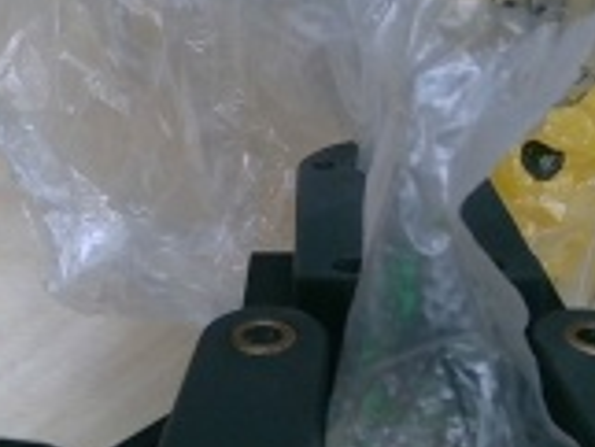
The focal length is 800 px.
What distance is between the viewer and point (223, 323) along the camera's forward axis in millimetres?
78

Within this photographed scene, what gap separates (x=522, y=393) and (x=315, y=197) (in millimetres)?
35

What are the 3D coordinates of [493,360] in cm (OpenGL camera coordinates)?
(1.8, -1.2, -7.3)

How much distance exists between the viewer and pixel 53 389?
14.9cm

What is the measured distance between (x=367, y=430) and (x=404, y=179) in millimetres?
27

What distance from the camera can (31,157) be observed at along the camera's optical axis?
148 mm

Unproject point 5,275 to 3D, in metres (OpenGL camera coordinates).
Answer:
(-0.058, -0.010, -0.161)

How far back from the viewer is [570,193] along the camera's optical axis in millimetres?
123

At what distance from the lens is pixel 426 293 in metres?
0.078

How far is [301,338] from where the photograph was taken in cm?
7.5

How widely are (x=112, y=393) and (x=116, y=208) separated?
0.034m

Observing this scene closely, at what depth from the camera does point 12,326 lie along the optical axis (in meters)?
0.155

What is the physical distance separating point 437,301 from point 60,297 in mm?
95

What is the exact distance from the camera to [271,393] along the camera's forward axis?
0.068 metres

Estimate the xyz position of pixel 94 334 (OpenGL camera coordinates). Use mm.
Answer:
(-38, -21, -154)

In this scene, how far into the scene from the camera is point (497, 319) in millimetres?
77
